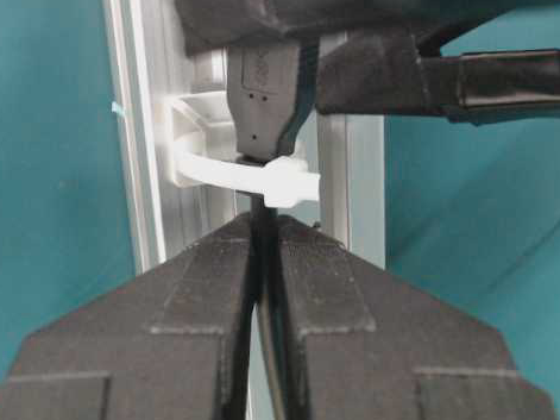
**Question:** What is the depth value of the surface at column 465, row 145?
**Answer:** It's 9.5 in away.

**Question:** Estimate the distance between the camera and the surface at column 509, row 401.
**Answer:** Looks like 2.9 in.

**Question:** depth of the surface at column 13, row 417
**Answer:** Maybe 2.8 in.

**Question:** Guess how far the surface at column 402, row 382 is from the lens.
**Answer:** Depth: 3.1 in.

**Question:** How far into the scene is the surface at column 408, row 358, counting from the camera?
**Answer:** That's 3.2 in.

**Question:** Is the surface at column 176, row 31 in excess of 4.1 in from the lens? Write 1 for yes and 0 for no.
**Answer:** 1

